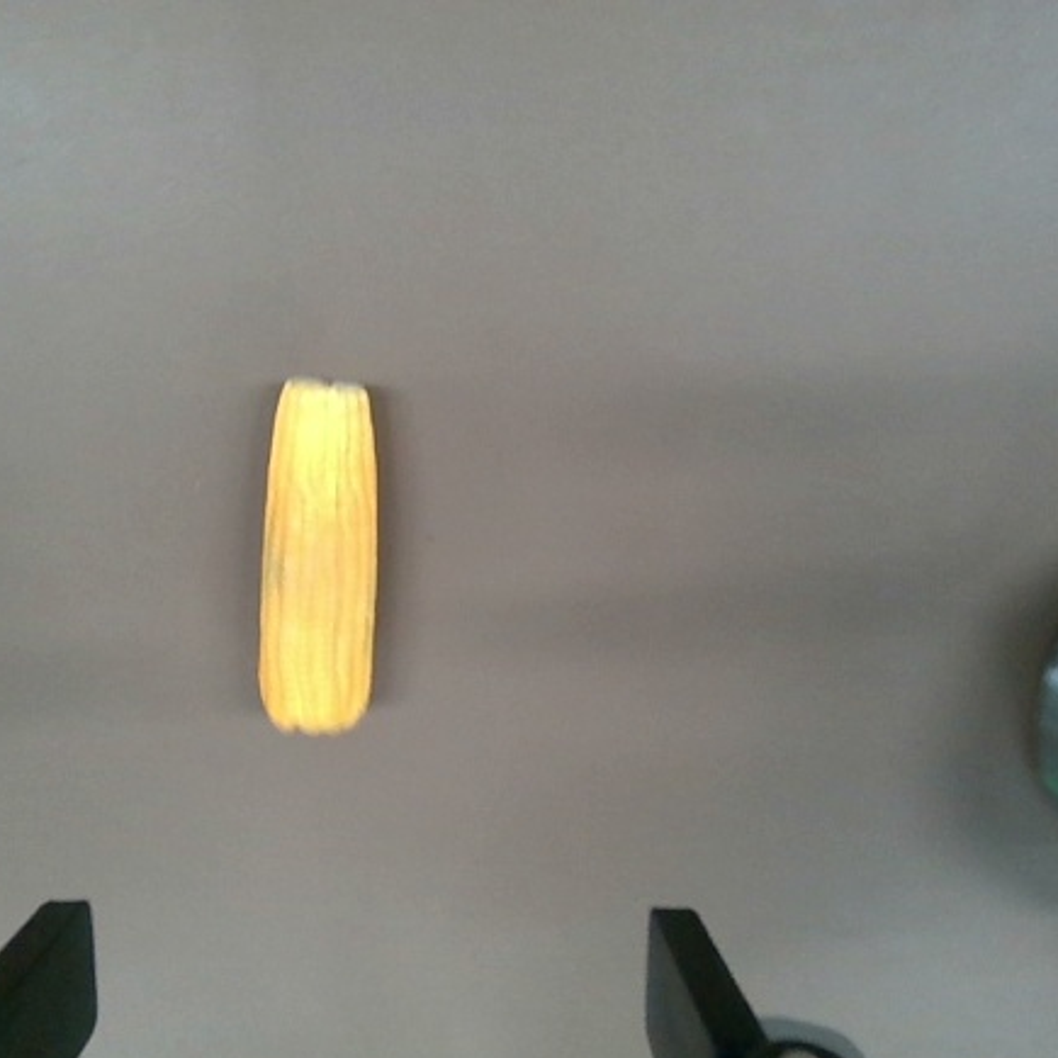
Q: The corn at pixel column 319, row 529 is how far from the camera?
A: Approx. 38.5 centimetres
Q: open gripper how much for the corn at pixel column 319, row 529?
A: Approx. 4.7 centimetres
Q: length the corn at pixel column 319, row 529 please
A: Approx. 15.2 centimetres
